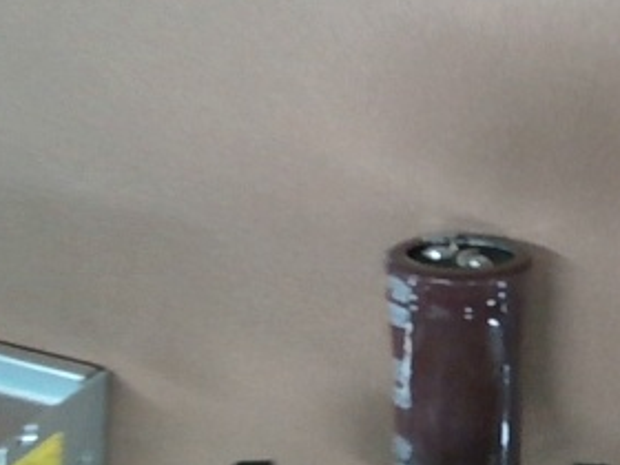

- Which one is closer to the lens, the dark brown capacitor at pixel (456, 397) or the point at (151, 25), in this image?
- The dark brown capacitor at pixel (456, 397)
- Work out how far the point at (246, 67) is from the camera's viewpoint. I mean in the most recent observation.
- About 186 mm
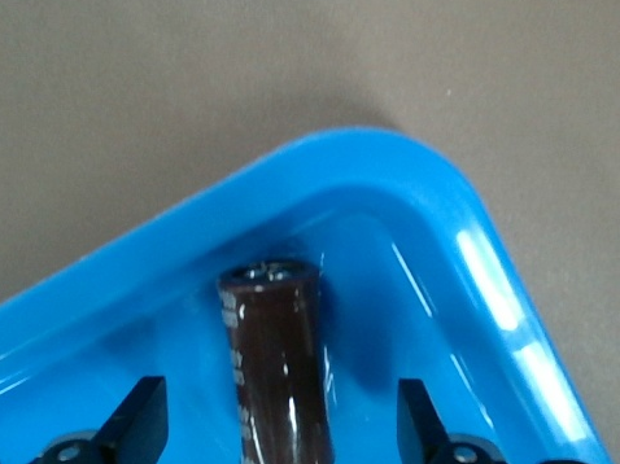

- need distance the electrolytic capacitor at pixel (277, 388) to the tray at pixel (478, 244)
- About 63 mm
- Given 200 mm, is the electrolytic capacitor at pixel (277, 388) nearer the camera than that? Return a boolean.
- True
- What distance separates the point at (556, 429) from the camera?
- About 132 mm
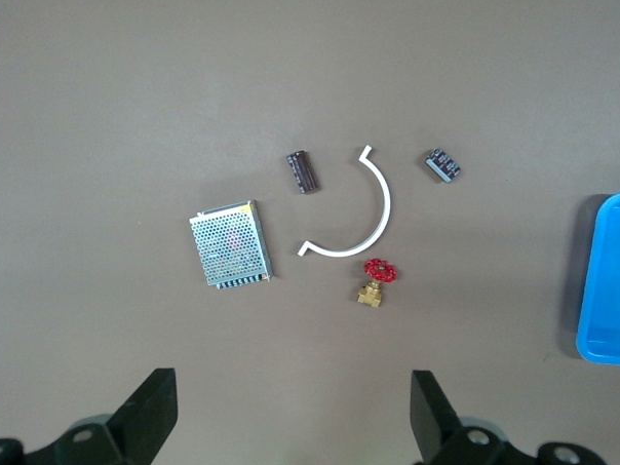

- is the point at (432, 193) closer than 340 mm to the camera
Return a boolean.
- False
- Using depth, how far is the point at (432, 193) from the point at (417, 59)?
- About 201 mm
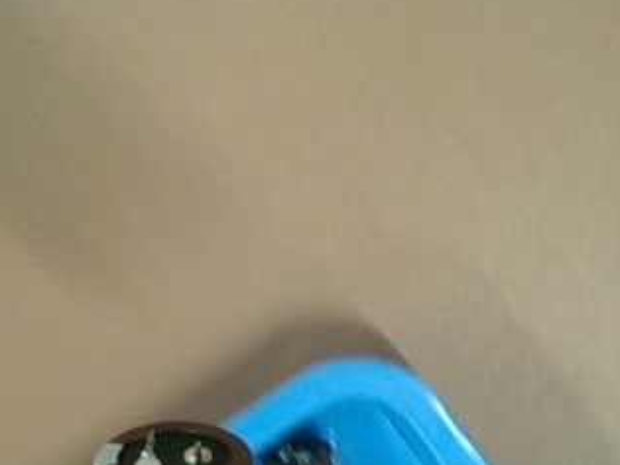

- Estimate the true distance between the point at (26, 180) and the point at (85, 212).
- About 27 mm
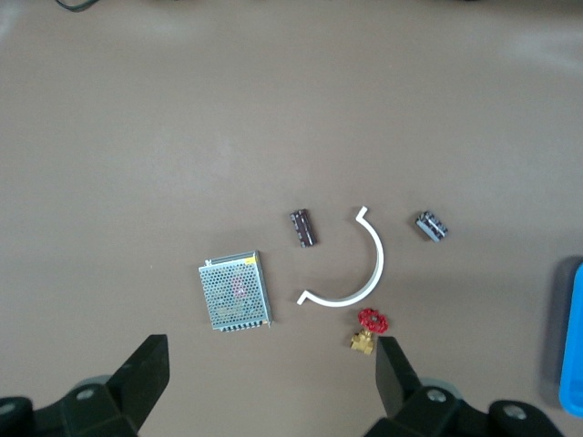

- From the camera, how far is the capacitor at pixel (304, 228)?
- About 591 mm
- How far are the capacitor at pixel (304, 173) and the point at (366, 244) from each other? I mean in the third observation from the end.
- About 146 mm
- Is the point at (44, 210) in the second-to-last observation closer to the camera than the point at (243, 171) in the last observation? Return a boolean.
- True
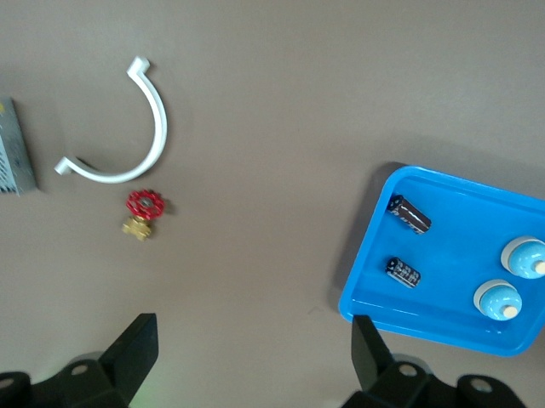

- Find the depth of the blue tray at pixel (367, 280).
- About 533 mm
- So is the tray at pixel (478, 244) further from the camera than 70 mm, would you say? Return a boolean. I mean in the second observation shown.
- True
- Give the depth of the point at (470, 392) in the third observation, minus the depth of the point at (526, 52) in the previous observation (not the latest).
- 89 mm
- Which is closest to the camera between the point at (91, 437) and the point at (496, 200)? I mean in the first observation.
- The point at (496, 200)
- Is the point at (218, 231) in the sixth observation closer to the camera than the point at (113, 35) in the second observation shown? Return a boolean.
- False
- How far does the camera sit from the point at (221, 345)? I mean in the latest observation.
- About 577 mm
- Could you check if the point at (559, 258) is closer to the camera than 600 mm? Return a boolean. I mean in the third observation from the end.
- True
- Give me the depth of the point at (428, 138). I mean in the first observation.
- About 176 mm
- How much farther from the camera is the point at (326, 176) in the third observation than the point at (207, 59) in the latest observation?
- 200 mm
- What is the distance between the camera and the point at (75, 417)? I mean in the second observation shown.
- About 171 mm
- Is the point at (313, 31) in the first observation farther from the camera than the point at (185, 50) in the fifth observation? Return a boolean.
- False
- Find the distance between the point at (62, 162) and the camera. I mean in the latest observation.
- About 447 mm
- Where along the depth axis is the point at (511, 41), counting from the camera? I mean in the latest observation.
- About 418 mm
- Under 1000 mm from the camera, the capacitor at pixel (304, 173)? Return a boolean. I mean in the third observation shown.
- True
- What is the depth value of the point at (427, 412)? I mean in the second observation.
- About 133 mm
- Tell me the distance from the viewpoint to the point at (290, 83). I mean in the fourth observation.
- About 290 mm
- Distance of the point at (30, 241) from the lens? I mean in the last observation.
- About 514 mm
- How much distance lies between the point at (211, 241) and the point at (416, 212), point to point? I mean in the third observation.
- About 324 mm
